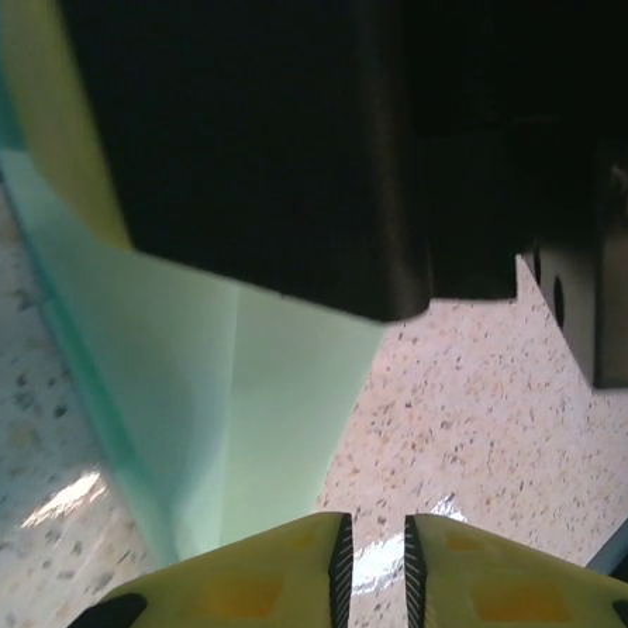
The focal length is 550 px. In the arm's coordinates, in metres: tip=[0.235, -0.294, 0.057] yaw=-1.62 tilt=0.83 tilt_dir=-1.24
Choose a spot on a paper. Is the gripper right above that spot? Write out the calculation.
Paper: pixel (247, 409)
Going straight down, the gripper lands at: (229, 455)
Gap right in the picture ≈ 0.005 m
Gap up in the picture ≈ 0.010 m
Picture right, in the arm's axes = (cos(yaw), sin(yaw)) = (cos(-1.62), sin(-1.62)) = (-0.049, -0.999)
Picture up, in the arm's axes = (-sin(yaw), cos(yaw)) = (0.999, -0.049)
Move = gap right × picture right + gap up × picture up = 0.005 × (-0.049, -0.999) + 0.010 × (0.999, -0.049) = (0.010, -0.005) m
Target = tip + move = (0.235, -0.294) + (0.010, -0.005) = (0.245, -0.299) m
Distance to move = √(0.010² + (-0.005)²) = 0.011 m
Lined up (within 0.02 m)? 0.011 < 0.02, so yes
